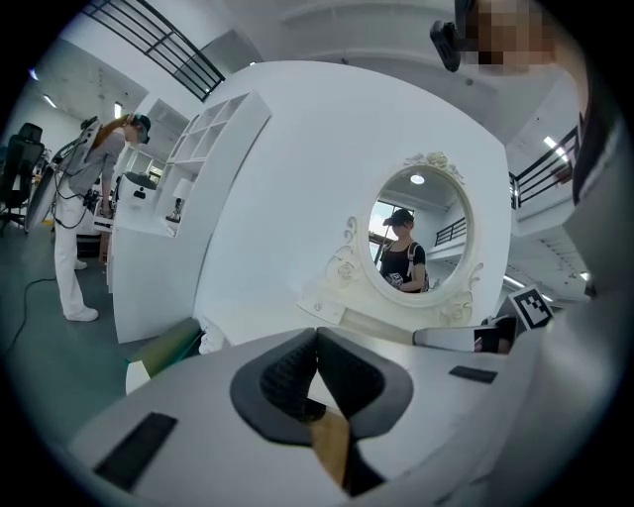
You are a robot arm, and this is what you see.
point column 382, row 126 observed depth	62.4 centimeters.
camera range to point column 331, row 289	60.7 centimeters.
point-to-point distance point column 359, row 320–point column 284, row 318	29.7 centimeters.
